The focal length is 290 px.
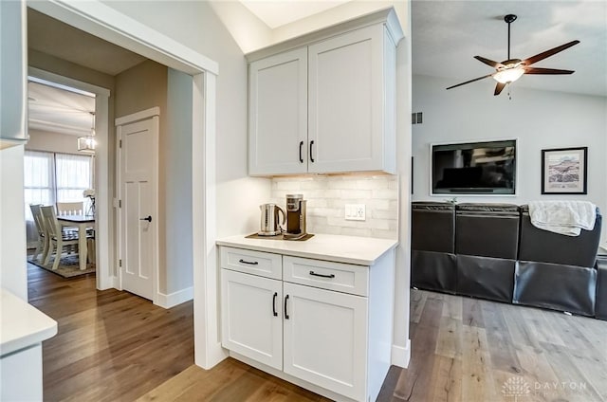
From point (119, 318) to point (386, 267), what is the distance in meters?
2.56

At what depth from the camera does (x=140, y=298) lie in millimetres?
3232

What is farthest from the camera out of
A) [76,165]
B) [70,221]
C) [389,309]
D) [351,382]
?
[76,165]

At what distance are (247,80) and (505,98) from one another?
5.13 metres

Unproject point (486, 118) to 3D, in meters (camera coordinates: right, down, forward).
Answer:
(3.44, -1.56, 5.39)

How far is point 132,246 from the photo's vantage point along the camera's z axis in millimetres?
3328

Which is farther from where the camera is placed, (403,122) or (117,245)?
(117,245)

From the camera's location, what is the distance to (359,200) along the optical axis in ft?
7.02

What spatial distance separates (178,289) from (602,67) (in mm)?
5878

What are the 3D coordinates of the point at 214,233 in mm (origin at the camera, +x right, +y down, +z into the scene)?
(-625, 230, 2014)

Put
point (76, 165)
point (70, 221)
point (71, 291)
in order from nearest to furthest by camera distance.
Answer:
point (71, 291), point (70, 221), point (76, 165)

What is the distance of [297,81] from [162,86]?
1707 mm

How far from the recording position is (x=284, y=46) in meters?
2.08

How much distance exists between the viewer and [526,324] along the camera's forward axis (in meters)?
2.64

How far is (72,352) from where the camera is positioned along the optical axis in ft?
7.07

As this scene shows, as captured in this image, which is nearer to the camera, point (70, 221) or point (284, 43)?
point (284, 43)

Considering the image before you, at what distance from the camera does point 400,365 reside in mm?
2025

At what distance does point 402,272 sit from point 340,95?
51.2 inches

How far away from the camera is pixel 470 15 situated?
298 cm

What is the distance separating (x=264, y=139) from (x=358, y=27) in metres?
0.99

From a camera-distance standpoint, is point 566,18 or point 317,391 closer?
point 317,391

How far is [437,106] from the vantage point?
5.78 meters

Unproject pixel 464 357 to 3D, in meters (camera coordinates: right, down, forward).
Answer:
(1.19, 1.17, 2.12)
